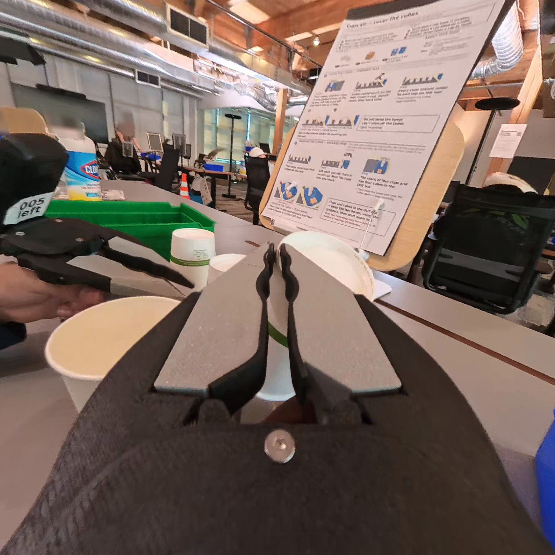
(1) What is the depth value of the spot at pixel x=1, y=306? Reply in plain English.
Solution: The spot at pixel x=1, y=306 sits about 250 mm away.
(2) What is the depth value of the spot at pixel x=255, y=161? Reply in plain English.
Solution: The spot at pixel x=255, y=161 sits about 2946 mm away.
(3) What is the depth value of the spot at pixel x=324, y=377? Reply in plain English.
Solution: The spot at pixel x=324, y=377 sits about 68 mm away.
(4) What is the depth value of the spot at pixel x=460, y=263? Reply in plain English.
Solution: The spot at pixel x=460, y=263 sits about 1502 mm away.
(5) What is the depth value of the spot at pixel x=342, y=169? Reply in plain English.
Solution: The spot at pixel x=342, y=169 sits about 455 mm away.
(6) What is the depth value of the spot at pixel x=313, y=24? Reply in plain English.
Solution: The spot at pixel x=313, y=24 sits about 4066 mm away.
